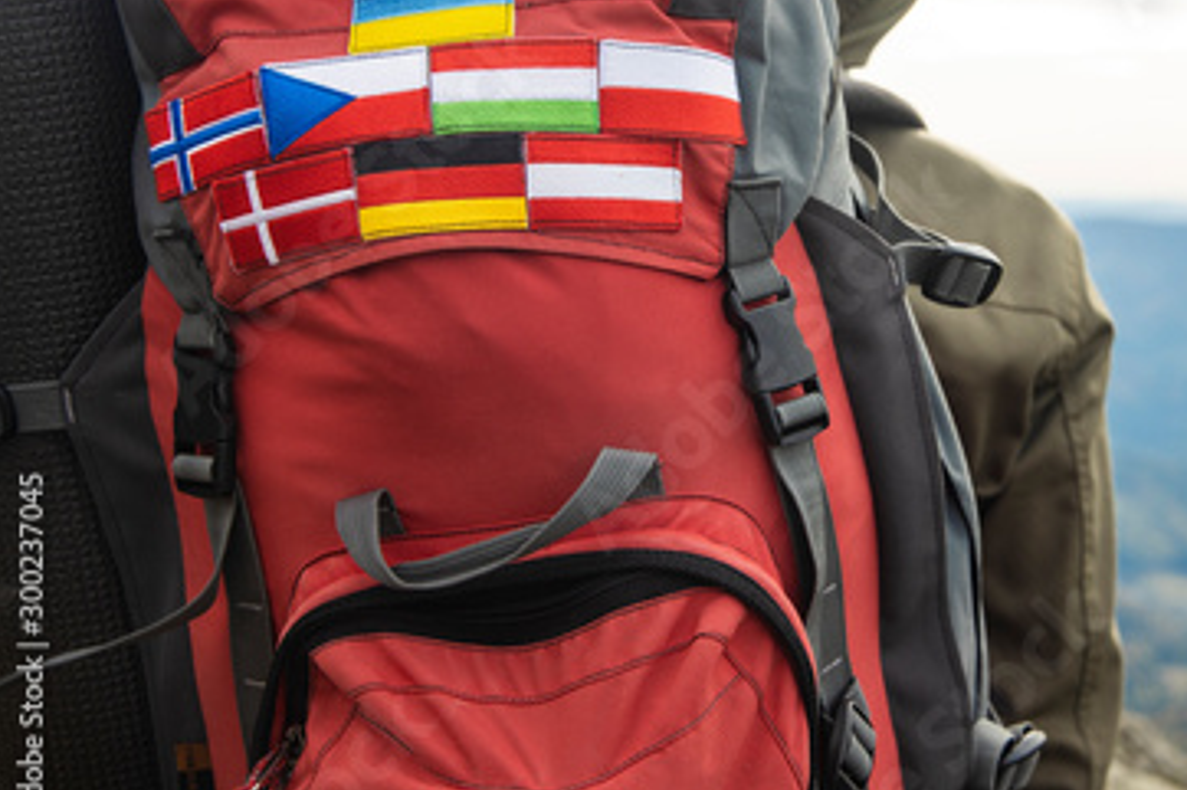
**How wide is the black plastic buckle at pixel x=204, y=408, for grasping purposes?
a. 1 cm
b. 2 cm
c. 9 cm
d. 5 cm**
b

**How long is the black plastic buckle at pixel x=204, y=408 physically?
a. 17 cm
b. 11 cm
c. 8 cm**
c

**Find the bigger object: the backpack carry handle or the flag patch at pixel x=516, y=86.
a. the backpack carry handle
b. the flag patch**
a

